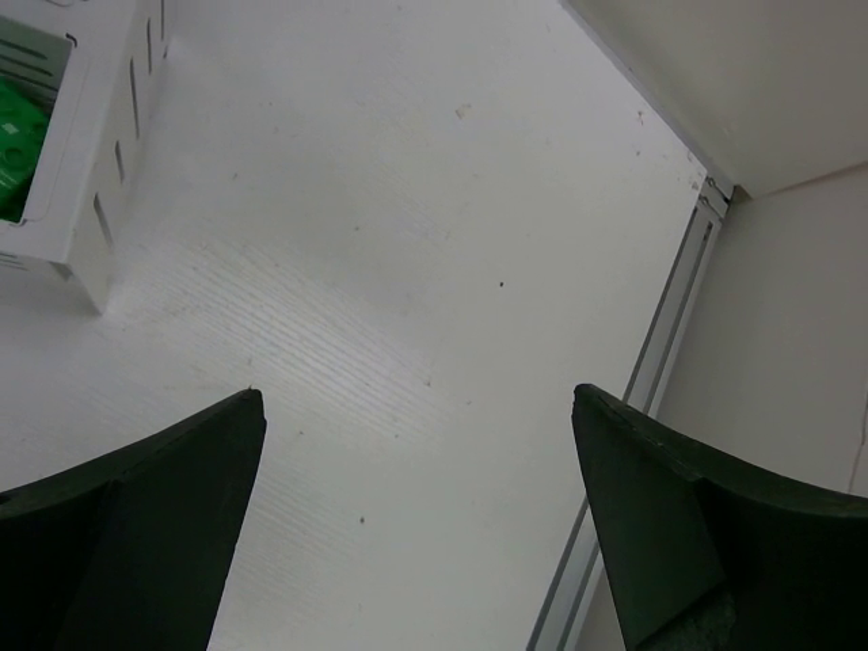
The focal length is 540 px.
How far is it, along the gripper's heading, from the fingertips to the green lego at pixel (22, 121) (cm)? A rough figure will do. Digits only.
15
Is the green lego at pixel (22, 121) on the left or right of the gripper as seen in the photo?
left
